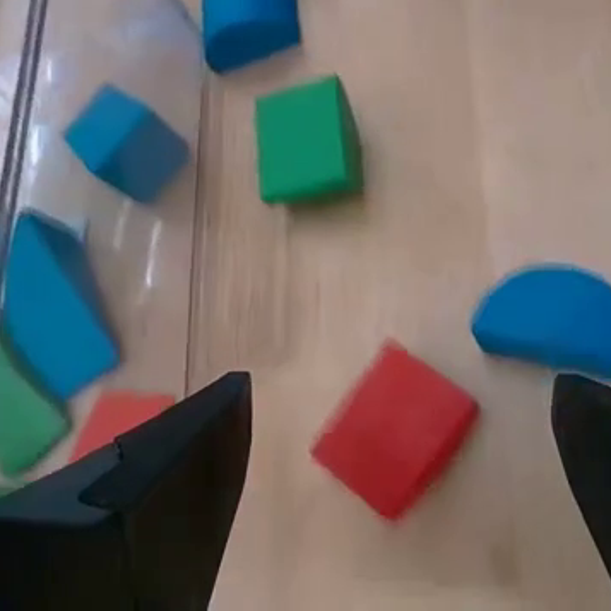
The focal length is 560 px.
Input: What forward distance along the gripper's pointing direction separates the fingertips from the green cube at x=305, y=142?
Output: roughly 8.6 centimeters
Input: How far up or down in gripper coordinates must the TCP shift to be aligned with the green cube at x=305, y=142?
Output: up: 4.5 centimeters
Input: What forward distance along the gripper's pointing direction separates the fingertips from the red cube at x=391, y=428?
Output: roughly 2.7 centimeters
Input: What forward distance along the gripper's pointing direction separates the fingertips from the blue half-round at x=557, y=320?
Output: roughly 2.4 centimeters
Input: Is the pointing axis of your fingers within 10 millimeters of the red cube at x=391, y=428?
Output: no
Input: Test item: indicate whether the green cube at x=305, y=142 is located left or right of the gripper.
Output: left
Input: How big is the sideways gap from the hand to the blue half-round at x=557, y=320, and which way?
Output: right: 3.6 centimeters
